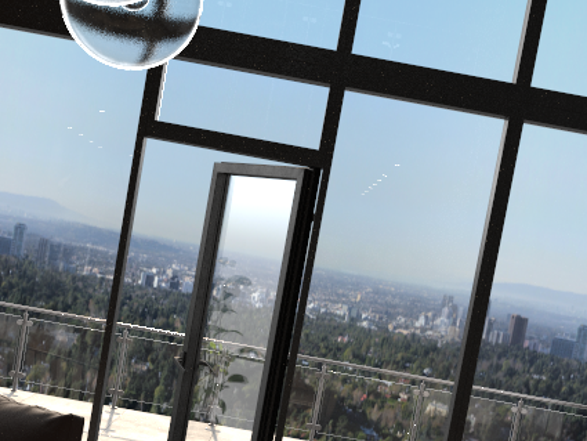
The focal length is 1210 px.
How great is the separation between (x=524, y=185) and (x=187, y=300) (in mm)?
17746

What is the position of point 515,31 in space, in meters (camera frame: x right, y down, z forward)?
(1.06, -0.89, 5.93)

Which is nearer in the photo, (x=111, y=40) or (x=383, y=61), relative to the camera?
(x=111, y=40)

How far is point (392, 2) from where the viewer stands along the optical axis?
5929mm

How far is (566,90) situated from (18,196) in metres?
2.68

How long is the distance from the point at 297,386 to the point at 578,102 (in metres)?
1.89

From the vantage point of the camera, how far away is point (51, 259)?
5870mm

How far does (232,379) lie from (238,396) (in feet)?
0.34

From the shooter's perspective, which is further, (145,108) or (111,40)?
(145,108)

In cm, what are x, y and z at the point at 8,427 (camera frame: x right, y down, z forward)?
(-96, 70, 404)

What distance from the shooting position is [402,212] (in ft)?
19.3

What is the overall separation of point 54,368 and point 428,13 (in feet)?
8.12

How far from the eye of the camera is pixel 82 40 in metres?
2.05

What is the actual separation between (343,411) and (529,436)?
93cm

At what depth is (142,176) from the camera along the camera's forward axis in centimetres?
2351

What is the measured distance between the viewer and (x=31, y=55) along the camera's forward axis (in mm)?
5903

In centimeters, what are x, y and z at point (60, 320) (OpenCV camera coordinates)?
(-113, 48, 586)

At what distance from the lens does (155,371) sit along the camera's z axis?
1044 cm

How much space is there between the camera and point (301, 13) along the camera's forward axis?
592 centimetres

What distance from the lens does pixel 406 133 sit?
5906 mm
